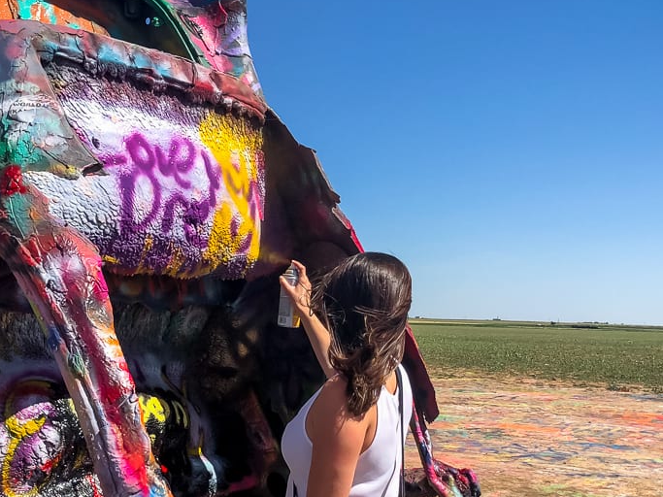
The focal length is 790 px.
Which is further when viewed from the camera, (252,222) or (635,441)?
(635,441)

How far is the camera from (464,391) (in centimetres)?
1927

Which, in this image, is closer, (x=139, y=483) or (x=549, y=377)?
(x=139, y=483)

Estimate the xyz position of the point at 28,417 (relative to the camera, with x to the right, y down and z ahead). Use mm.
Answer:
(-919, 512, 2293)

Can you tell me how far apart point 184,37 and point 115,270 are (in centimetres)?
126

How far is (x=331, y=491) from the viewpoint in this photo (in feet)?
6.79

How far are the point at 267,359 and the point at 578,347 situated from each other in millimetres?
50919

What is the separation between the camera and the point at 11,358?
233cm

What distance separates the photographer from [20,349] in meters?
2.36

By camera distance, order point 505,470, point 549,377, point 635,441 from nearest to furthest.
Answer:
point 505,470 < point 635,441 < point 549,377

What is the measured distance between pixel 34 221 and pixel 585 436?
11.9 metres

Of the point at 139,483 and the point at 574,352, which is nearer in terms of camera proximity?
the point at 139,483

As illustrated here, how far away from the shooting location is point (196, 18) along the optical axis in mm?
3397

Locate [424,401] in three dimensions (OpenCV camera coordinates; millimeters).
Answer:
(378, 626, 3211)

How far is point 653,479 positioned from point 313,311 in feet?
26.5

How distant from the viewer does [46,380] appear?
2381 mm

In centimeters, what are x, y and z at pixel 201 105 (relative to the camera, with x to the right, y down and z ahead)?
(-42, -46, 257)

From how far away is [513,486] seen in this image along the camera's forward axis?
8.94 m

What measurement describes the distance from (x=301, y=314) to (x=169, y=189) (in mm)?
735

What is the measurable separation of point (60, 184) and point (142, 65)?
51 centimetres

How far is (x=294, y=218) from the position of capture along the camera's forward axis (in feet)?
9.88

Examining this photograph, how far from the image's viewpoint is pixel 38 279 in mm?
1841

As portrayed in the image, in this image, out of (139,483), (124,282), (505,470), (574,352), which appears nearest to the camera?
(139,483)
